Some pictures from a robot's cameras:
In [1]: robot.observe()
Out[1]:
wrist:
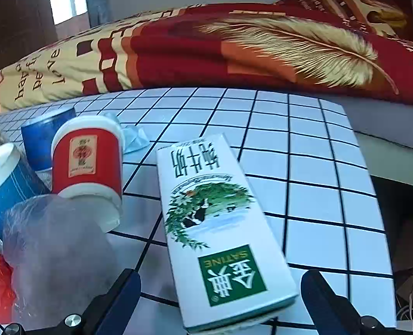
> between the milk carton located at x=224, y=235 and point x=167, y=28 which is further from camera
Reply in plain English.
My answer is point x=167, y=28.
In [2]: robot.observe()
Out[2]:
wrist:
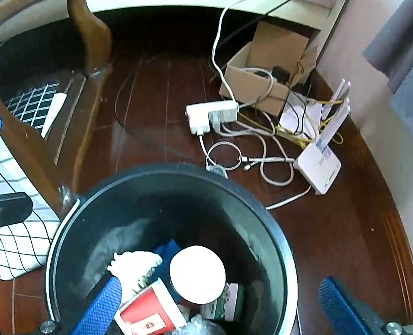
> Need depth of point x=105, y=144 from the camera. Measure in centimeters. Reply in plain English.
It's 57.8 centimetres away.
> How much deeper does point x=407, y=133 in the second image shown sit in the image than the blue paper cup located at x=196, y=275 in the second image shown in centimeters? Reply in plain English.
By about 17.0 centimetres.
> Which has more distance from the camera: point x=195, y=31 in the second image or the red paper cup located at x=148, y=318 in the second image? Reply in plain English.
Point x=195, y=31 in the second image, by depth.
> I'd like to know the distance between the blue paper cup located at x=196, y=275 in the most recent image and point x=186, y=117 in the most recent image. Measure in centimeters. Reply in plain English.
Just about 47.5 centimetres.
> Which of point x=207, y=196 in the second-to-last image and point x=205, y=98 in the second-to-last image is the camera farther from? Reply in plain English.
It would be point x=205, y=98 in the second-to-last image.
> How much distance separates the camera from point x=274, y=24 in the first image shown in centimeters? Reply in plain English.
Somewhere near 35.2 centimetres.
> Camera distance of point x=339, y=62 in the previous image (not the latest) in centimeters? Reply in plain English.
About 30.2 centimetres from the camera.
